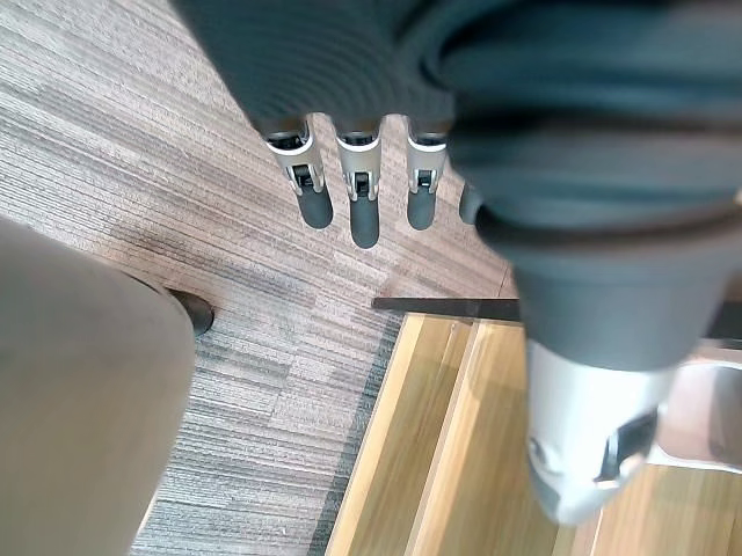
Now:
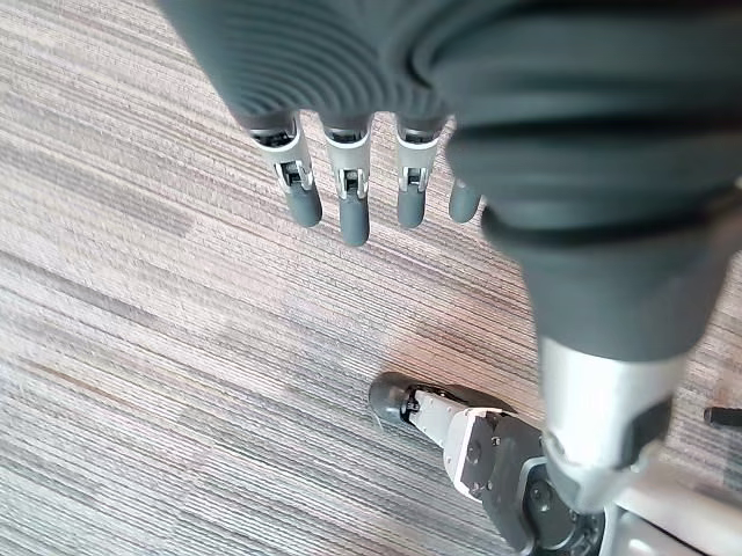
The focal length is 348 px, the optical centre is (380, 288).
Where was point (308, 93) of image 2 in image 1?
on the gripper
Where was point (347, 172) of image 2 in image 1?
moved
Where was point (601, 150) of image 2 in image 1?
on the gripper
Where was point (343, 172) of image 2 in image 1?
moved
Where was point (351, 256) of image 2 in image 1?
[25, 150]
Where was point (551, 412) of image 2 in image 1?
on the gripper
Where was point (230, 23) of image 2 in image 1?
on the gripper
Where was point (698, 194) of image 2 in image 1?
on the gripper
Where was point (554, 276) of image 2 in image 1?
on the gripper
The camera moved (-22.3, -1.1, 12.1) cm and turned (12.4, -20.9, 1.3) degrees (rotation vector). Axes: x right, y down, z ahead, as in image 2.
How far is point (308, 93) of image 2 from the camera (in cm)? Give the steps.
Same point in image 1: it moves with the camera, so can't triangulate
Depth by eye ≈ 7.7 cm
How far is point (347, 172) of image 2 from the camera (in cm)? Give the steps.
Same point in image 1: it moved, so can't triangulate
Depth by eye ≈ 15.0 cm
